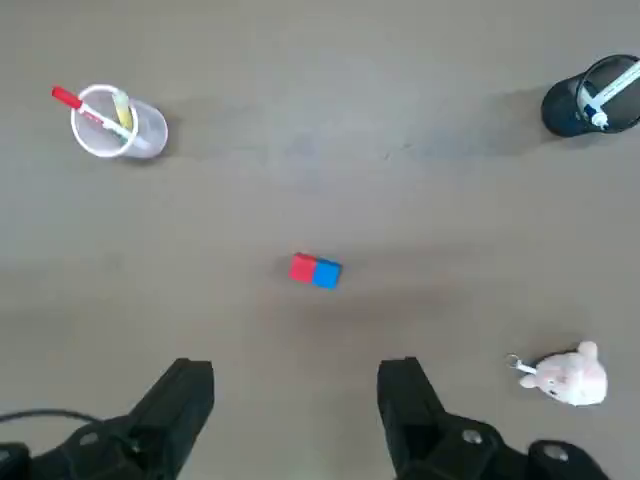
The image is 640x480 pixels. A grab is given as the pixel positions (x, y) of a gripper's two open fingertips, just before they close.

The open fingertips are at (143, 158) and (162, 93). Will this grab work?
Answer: No

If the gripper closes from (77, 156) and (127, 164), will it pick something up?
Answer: No

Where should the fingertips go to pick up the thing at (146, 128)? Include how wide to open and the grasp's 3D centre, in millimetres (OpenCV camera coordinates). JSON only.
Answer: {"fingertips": [[134, 162], [147, 97]], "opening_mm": 90, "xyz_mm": [-250, -156, 526]}

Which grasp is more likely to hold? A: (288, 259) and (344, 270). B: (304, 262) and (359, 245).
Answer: A

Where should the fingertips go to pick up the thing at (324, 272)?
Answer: [[311, 285], [320, 251]]

